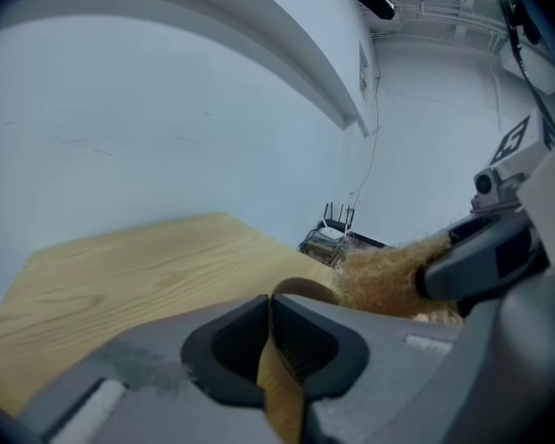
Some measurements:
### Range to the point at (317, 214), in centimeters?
127.9 cm.

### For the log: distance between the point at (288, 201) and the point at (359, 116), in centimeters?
101.3 cm.

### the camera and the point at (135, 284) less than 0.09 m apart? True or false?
False.

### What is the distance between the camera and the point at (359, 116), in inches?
40.8 in.

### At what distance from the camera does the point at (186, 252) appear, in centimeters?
25.4 cm.

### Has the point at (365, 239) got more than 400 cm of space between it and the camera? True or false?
False.

